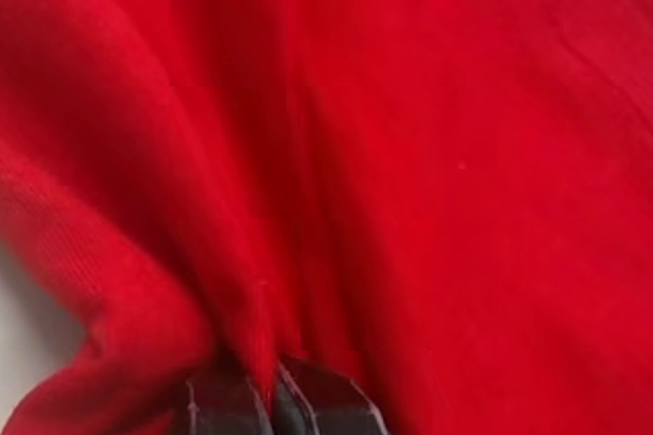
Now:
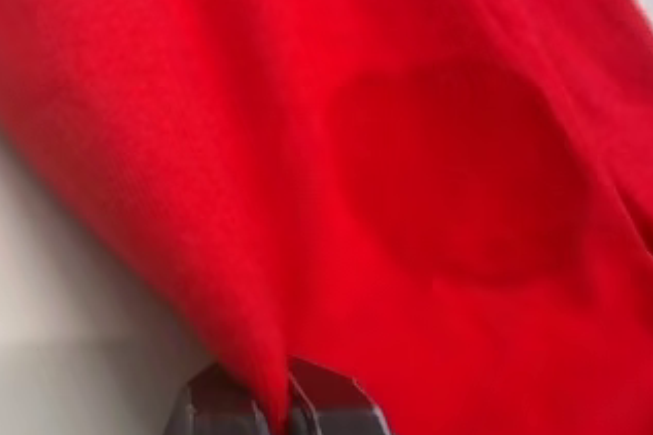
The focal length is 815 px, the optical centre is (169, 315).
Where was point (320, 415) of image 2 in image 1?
on the gripper
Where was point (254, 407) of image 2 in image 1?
on the gripper
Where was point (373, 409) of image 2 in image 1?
on the gripper
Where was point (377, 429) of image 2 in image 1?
on the gripper
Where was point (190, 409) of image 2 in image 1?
on the gripper
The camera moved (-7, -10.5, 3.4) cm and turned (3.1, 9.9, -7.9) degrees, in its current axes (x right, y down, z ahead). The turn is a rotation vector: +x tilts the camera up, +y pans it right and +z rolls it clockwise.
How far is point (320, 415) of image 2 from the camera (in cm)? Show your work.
Match in image 1: it moves with the camera, so can't triangulate
Depth ≈ 7.3 cm
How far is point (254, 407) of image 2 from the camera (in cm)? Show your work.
Match in image 1: it moves with the camera, so can't triangulate
Depth ≈ 7.5 cm
